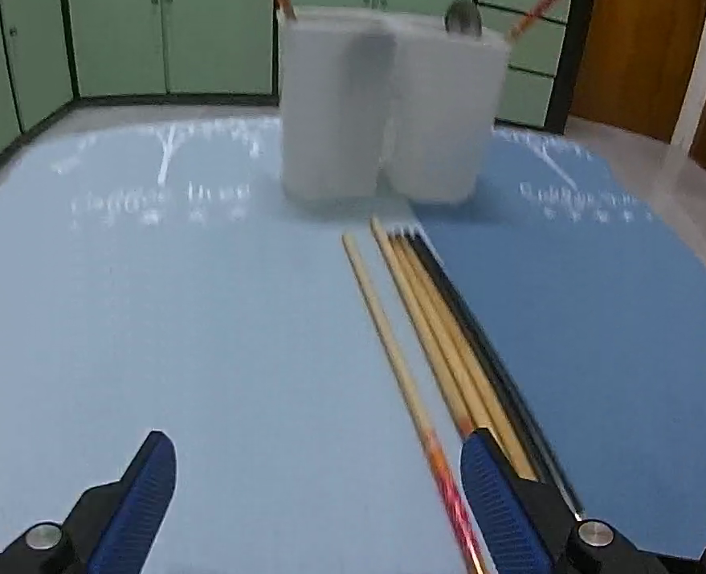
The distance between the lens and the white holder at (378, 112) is 30 cm.
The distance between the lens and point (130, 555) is 8 cm.
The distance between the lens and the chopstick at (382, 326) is 24 cm.
